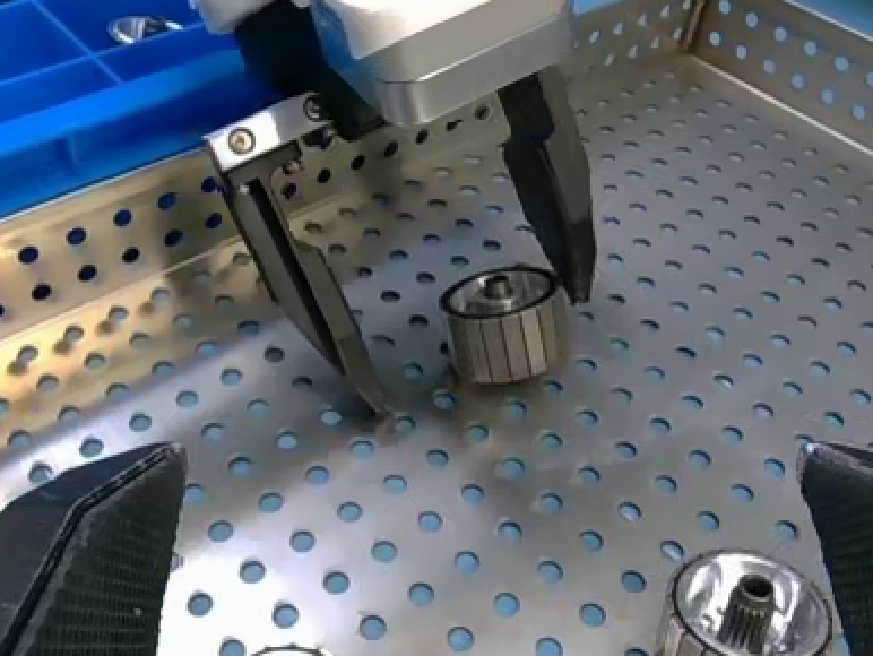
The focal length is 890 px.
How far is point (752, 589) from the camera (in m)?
0.187
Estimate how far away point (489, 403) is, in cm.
25.3
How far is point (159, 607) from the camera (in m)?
0.091
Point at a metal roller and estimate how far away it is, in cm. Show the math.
Position in the image: (505, 313)
Edge pixels: (451, 335), (567, 315)
Span in the image = √((567 − 451)² + (335 − 315)²) = 118 px
Physical span ≈ 3.3 cm
Depth = focal length × physical span / span in the image = 890 × 3.3 / 118 = 24.9 cm
